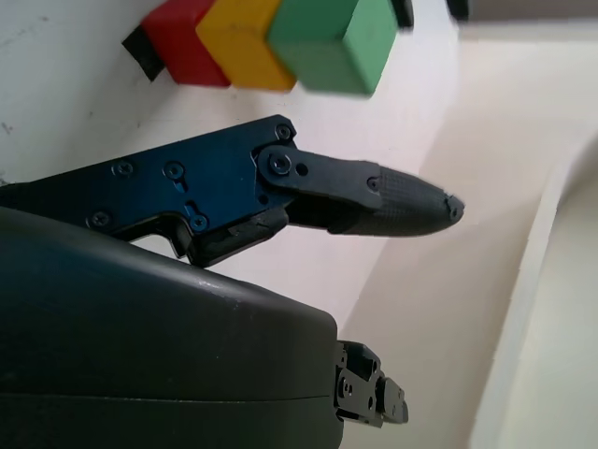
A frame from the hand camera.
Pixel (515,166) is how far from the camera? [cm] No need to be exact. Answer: About 97 cm.
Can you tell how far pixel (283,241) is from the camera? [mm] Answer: It's 428 mm away.
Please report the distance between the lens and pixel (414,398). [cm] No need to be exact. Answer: About 79 cm from the camera.
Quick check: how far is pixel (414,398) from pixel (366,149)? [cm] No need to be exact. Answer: Roughly 56 cm in a straight line.
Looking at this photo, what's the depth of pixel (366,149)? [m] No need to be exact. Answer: 0.54 m or so.
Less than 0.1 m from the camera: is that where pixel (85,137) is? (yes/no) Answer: no
